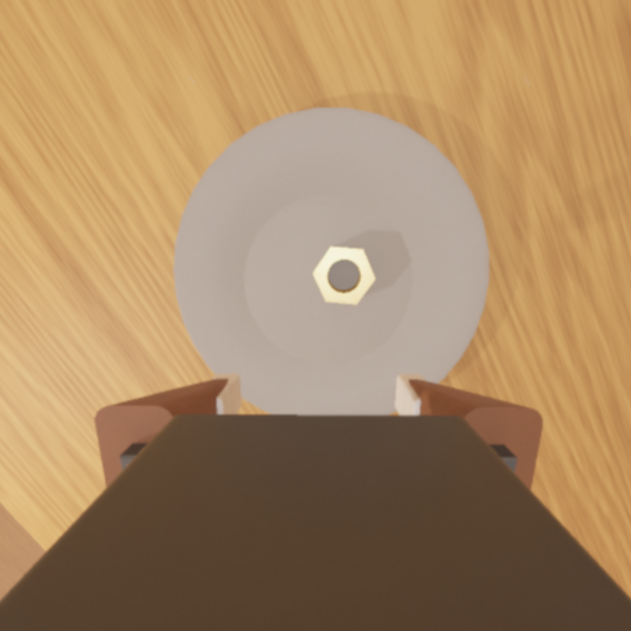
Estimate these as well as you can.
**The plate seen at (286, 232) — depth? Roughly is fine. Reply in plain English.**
23cm, roughly.

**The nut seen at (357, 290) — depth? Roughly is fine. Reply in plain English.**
21cm, roughly.

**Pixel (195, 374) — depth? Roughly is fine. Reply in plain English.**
27cm, roughly.

